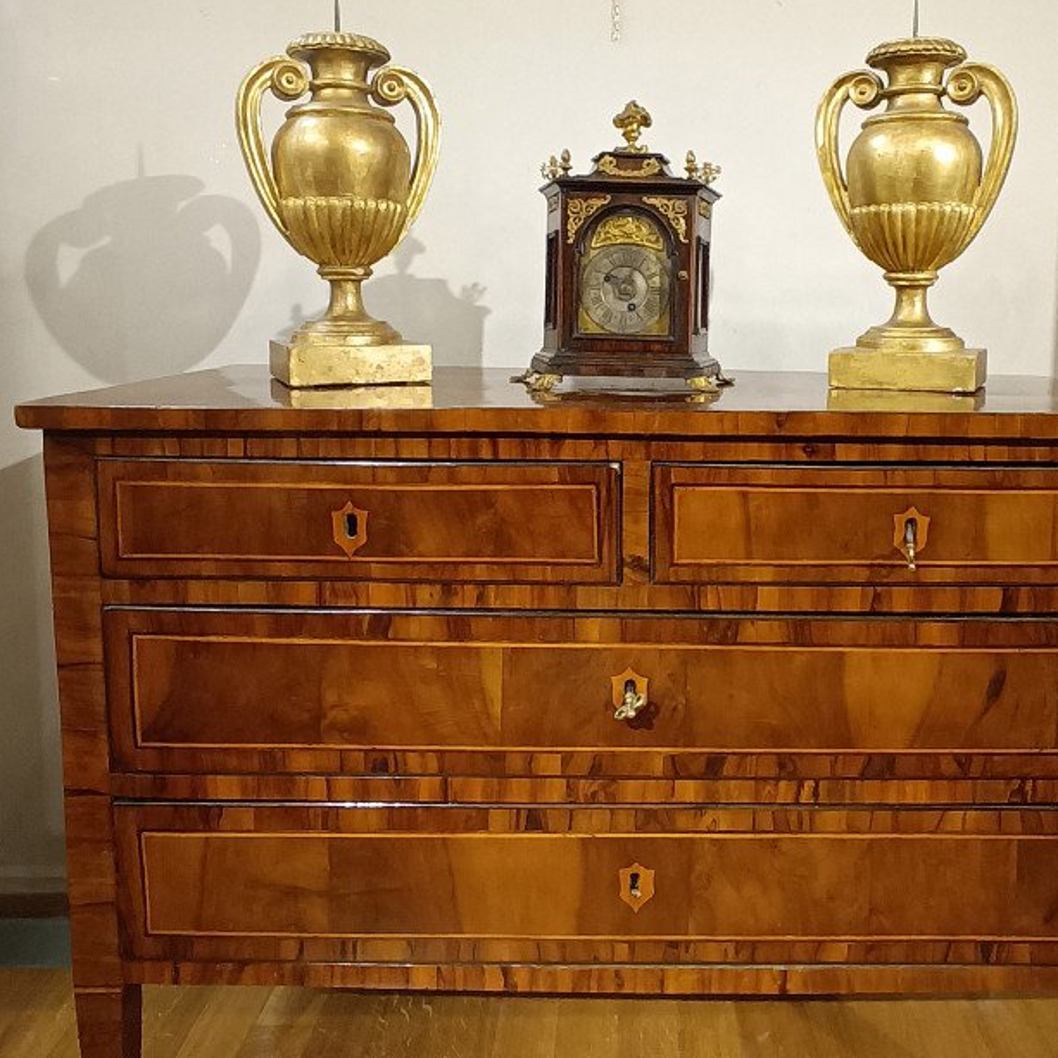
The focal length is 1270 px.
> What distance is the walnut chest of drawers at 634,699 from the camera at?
1.26 m.
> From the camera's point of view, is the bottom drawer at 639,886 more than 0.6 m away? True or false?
True.
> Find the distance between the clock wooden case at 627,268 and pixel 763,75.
0.52 m.
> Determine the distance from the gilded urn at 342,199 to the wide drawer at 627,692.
0.61 m.
